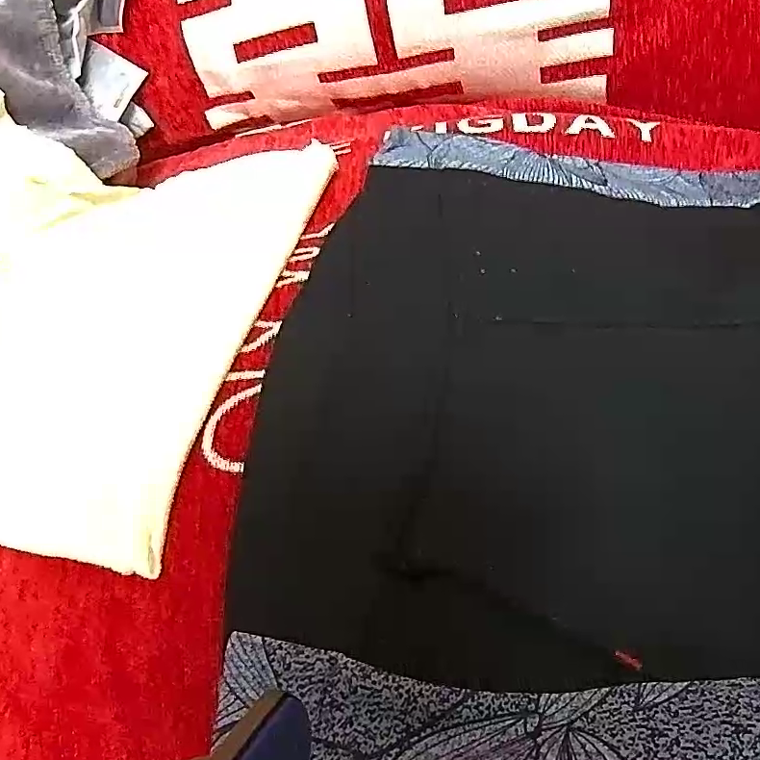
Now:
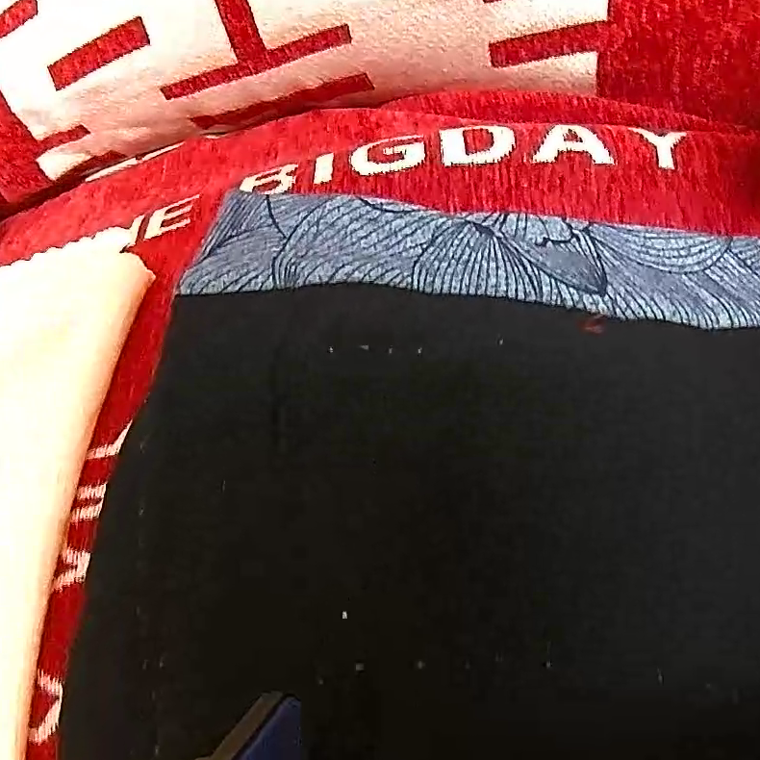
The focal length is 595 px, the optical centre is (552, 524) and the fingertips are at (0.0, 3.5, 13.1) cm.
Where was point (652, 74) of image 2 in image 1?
[640, 89]
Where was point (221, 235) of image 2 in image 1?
[392, 144]
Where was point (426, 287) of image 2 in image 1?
[511, 176]
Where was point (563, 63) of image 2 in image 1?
[585, 82]
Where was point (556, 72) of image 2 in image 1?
[580, 88]
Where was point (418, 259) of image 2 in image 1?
[506, 164]
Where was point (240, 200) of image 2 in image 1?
[400, 131]
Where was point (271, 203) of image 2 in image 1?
[419, 134]
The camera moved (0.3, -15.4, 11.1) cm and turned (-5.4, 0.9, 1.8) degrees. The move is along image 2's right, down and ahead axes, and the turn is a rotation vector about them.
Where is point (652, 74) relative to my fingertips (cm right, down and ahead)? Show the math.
In image 1: (640, 89)
Lens distortion: too large to triangulate
Depth by eye ~ 22.1 cm
Right of the camera ~ 4.8 cm
Down from the camera ~ -21.5 cm
Offset = (right, down, depth) - fingertips = (4.8, -21.5, 22.1) - (0.0, 3.5, 13.1) = (4.8, -25.0, 9.0) cm
Between the fingers? no
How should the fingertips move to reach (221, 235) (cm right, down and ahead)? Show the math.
In image 1: (392, 144)
Lens distortion: too large to triangulate
Depth by eye ~ 16.0 cm
Right of the camera ~ -11.1 cm
Down from the camera ~ -9.7 cm
Offset = (right, down, depth) - fingertips = (-11.1, -9.7, 16.0) - (0.0, 3.5, 13.1) = (-11.1, -13.2, 2.9) cm
Between the fingers? no
